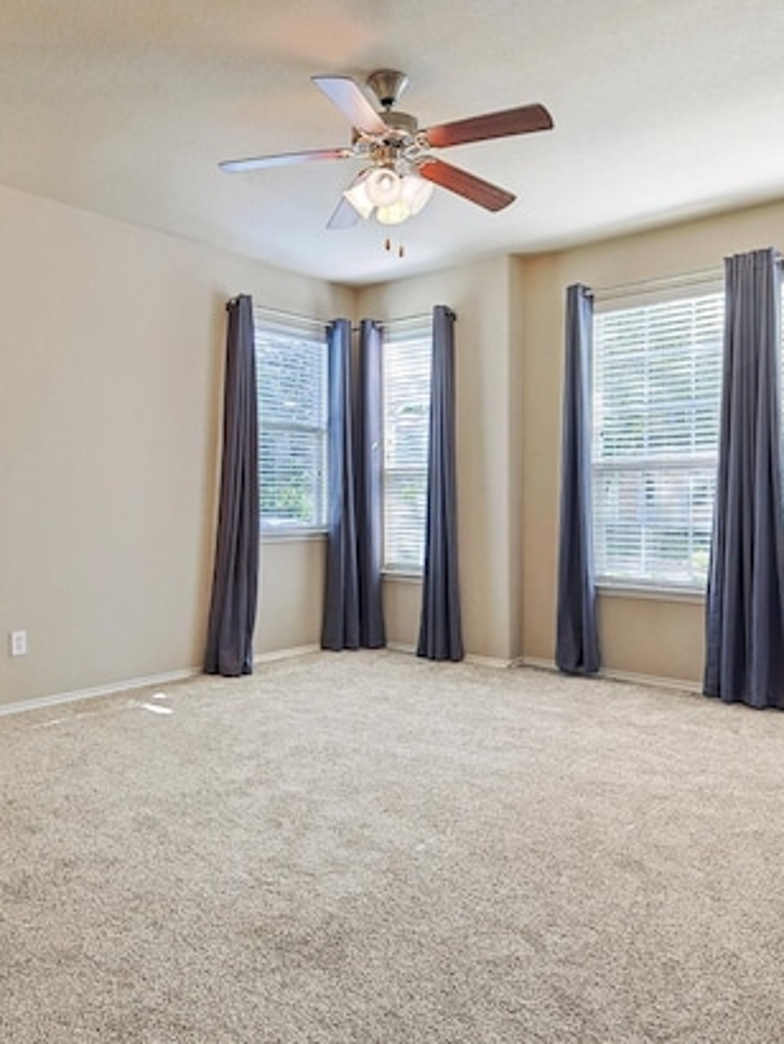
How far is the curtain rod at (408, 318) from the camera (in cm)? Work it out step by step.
Opposite edges: (384, 323), (432, 316)
Physical span ~ 33.6 cm
Apparent span = sqrt((432 - 384)**2 + (323 - 316)**2) = 49 px
Focal length ~ 850 px
Depth = focal length * physical span / apparent span = 850 * 33.6 / 49 = 582.9 cm
